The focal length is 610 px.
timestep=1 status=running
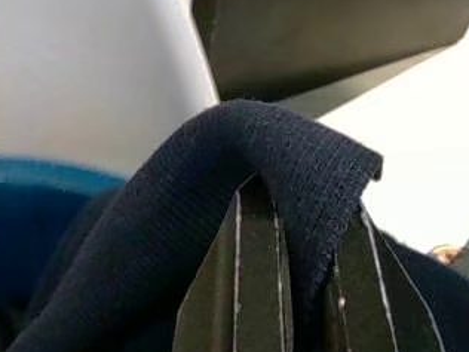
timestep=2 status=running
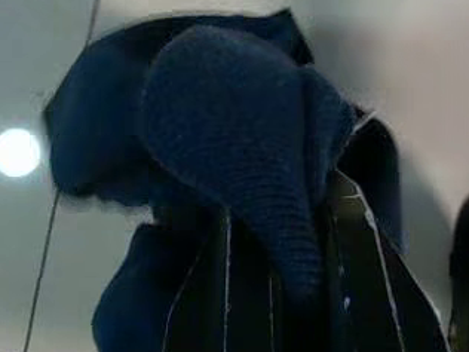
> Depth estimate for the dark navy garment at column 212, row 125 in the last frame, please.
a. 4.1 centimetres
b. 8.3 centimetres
b.
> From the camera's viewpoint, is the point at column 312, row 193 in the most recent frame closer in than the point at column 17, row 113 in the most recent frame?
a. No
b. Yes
b.
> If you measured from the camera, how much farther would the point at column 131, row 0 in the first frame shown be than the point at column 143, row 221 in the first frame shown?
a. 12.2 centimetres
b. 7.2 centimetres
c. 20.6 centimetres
c.
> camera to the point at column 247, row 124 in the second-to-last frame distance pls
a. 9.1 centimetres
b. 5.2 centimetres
a.
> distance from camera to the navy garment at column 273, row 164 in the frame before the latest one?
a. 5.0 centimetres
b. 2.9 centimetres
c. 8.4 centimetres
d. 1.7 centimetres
c.
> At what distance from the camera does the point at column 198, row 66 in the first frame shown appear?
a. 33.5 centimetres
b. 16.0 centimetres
a.
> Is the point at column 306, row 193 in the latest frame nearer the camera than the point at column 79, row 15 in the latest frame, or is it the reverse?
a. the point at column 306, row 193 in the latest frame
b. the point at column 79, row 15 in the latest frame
a.
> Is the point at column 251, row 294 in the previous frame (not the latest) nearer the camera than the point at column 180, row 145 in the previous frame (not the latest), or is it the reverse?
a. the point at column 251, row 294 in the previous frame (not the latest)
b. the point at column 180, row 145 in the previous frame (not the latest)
a.
